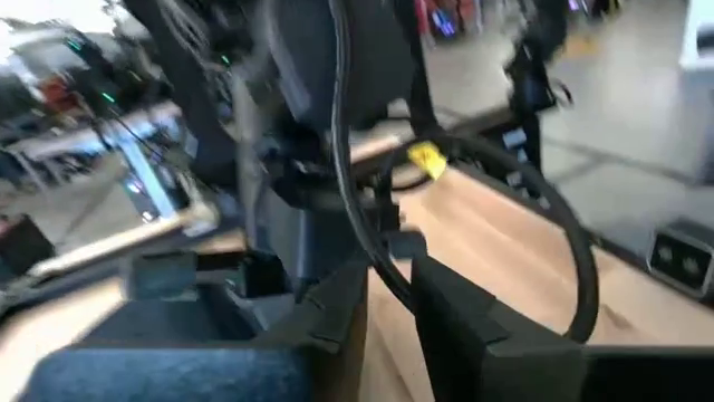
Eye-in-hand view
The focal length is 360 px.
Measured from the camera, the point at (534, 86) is 0.723 m away.
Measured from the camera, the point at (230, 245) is 0.571 m away.
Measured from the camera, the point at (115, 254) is 0.632 m away.
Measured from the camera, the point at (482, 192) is 0.520 m away.
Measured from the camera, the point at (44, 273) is 0.637 m away.
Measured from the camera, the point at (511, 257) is 0.383 m away.
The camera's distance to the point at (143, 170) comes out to 2.351 m.
